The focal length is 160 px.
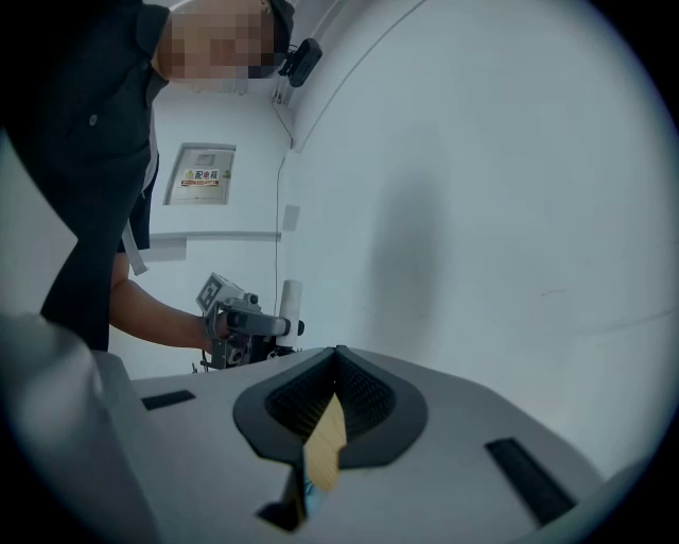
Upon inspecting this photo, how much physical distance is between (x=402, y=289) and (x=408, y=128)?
50.8cm

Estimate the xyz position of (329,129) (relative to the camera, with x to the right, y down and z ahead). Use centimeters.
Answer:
(-5.6, -79.4, 73.8)

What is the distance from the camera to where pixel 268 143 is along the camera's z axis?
1.107 meters

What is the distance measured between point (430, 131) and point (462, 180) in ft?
0.624

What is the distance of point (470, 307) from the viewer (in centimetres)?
29.1

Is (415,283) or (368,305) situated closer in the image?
(415,283)

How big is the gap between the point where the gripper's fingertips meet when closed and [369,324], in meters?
0.458

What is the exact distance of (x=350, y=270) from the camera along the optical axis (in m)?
0.610

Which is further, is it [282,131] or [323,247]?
[282,131]

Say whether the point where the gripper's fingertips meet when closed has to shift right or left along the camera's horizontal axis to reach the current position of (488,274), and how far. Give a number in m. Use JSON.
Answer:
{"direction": "right", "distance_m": 0.318}

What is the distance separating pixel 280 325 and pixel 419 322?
0.352 metres

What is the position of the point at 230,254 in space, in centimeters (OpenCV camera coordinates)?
(-72.8, -9.7, 95.4)

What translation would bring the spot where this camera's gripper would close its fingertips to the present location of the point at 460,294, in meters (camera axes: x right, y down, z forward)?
(0.282, 0.006, 0.203)

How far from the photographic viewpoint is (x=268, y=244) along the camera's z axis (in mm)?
1081

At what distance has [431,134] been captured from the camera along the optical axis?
1.101 feet

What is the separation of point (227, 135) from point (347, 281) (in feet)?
5.053

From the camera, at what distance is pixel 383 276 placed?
19.16 inches

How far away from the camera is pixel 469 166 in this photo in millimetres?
275

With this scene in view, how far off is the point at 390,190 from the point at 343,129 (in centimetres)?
50.3

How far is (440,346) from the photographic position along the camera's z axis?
1.102 ft

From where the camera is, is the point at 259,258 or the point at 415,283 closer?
the point at 415,283

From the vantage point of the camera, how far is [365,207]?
54.6 centimetres

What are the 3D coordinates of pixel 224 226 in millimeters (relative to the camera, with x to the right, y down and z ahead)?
(-773, -283, 925)

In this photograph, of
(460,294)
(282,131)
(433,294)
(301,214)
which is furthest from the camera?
(282,131)

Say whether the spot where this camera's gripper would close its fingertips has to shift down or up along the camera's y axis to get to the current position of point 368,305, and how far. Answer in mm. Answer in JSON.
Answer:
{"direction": "down", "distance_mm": 72}

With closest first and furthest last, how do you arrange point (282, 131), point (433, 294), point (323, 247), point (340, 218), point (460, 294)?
point (460, 294) → point (433, 294) → point (340, 218) → point (323, 247) → point (282, 131)

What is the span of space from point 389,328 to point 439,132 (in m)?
0.590
